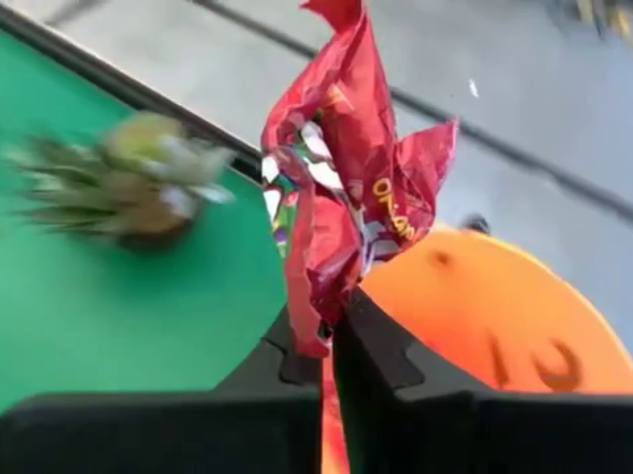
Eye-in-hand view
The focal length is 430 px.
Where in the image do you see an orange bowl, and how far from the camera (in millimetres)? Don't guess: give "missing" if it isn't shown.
(499,344), 307 mm
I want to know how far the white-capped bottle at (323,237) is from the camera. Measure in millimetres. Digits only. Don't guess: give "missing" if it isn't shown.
missing
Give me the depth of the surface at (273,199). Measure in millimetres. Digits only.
85
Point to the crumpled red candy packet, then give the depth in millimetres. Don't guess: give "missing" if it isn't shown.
(354,171), 89 mm
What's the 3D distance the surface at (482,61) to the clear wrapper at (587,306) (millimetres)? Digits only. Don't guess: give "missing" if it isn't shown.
missing
